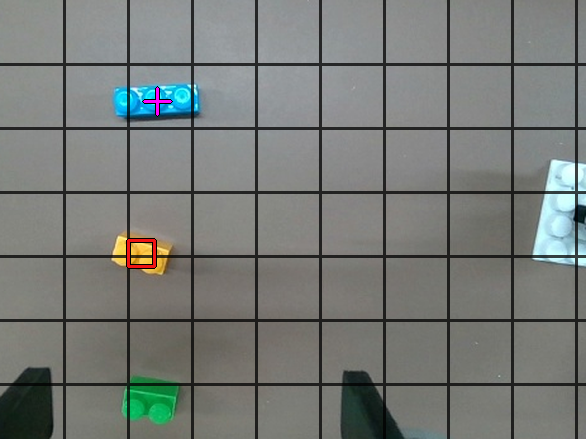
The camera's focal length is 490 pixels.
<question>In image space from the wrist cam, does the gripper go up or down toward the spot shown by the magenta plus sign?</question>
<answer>Up</answer>
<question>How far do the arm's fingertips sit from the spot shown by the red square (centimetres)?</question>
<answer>41.3 centimeters</answer>
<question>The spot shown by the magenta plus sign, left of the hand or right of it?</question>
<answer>Left</answer>
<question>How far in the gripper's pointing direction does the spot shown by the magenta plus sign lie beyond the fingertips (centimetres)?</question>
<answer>39.2 centimeters</answer>
